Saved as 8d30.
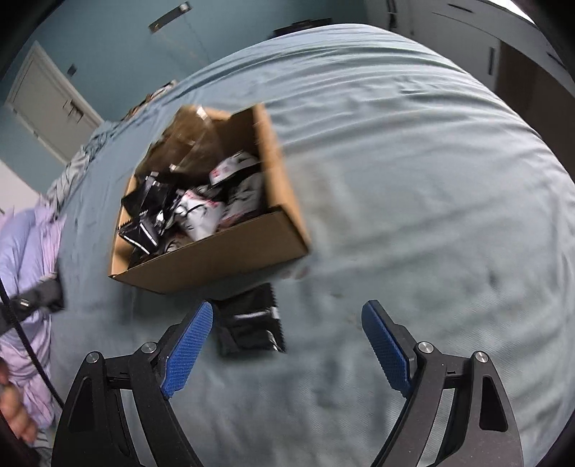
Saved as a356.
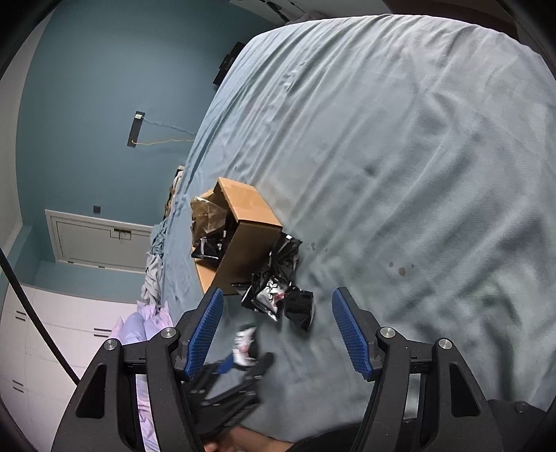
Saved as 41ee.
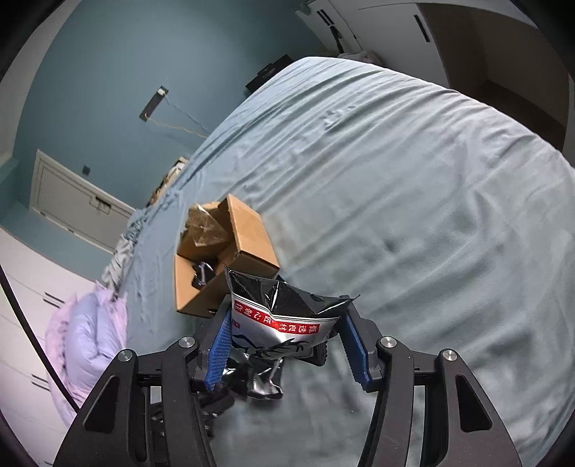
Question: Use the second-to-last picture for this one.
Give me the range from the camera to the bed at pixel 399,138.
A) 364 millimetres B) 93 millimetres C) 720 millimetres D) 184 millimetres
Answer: D)

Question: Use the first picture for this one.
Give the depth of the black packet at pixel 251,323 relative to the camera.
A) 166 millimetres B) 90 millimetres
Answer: A)

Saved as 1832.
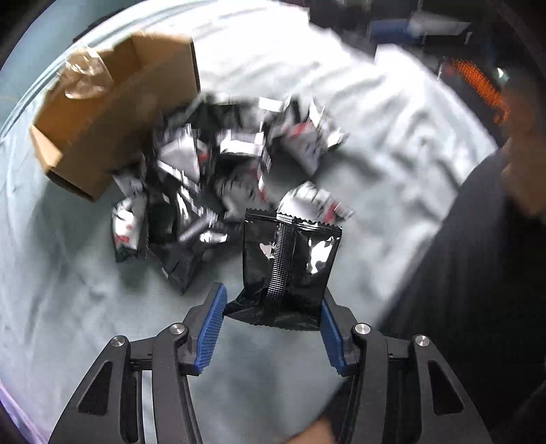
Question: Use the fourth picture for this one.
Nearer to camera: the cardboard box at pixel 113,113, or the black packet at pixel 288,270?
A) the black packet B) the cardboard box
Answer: A)

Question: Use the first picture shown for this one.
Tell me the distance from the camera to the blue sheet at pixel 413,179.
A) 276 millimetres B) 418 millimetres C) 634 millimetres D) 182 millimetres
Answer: D)

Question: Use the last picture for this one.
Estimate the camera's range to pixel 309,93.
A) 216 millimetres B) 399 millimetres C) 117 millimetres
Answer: A)

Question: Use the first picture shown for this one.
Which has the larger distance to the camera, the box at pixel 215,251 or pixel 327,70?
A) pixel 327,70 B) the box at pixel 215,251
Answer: A)

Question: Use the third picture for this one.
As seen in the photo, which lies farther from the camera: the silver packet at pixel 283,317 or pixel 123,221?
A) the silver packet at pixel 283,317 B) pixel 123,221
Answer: B)

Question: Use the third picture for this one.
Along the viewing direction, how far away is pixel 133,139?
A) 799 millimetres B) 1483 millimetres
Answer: B)

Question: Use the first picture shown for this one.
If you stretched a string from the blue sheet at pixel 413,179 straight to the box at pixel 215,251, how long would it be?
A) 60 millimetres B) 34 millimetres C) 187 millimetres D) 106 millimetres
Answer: C)

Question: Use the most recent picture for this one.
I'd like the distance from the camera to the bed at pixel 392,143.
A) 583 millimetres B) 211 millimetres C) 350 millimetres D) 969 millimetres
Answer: B)

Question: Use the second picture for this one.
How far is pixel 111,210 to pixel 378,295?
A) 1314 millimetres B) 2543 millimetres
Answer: B)

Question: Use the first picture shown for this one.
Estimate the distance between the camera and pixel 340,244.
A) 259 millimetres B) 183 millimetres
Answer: B)

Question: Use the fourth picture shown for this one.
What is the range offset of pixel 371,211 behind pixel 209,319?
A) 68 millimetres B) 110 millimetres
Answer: B)

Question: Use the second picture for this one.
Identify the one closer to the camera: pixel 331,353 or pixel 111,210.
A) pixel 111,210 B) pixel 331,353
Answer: B)

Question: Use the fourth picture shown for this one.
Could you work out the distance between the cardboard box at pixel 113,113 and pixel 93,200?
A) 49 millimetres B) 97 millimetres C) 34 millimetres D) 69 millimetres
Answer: B)

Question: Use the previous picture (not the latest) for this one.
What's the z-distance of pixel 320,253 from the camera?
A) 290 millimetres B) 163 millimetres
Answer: A)

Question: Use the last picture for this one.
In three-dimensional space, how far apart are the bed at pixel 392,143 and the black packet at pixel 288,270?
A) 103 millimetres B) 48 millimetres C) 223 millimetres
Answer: C)

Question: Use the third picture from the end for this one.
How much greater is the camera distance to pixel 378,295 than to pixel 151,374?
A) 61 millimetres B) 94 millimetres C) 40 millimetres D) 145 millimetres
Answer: D)

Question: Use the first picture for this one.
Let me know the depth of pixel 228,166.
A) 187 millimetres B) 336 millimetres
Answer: A)

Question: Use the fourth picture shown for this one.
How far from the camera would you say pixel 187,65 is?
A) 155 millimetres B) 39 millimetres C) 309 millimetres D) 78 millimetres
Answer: A)

